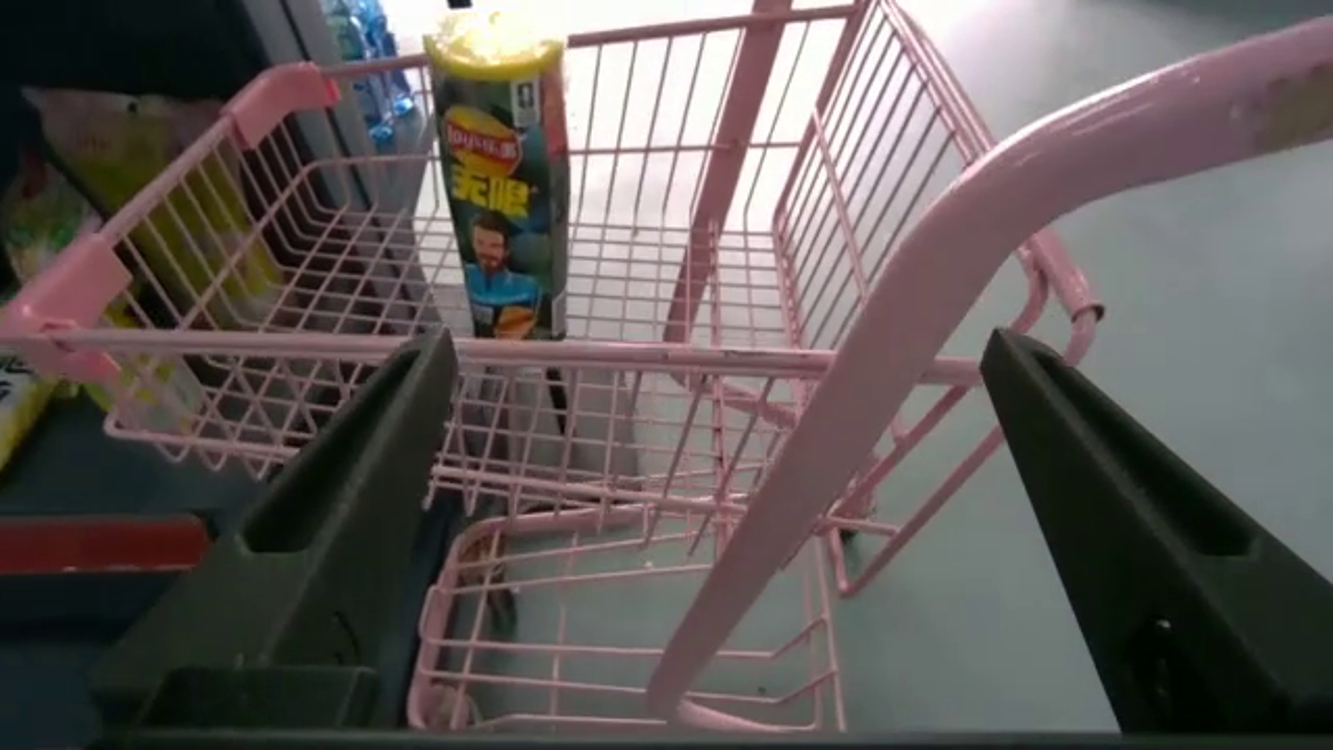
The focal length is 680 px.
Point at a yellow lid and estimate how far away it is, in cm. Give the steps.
Pixel: (484, 44)
Edge pixels: (425, 45), (563, 45)
Size in the image = 563 − 425 = 138 px
Real size ≈ 6.5 cm
Depth = focal length × real size / size in the image = 680 × 6.5 / 138 = 32.0 cm
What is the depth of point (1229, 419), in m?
1.19
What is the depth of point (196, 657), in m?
0.07
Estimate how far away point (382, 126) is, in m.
0.84
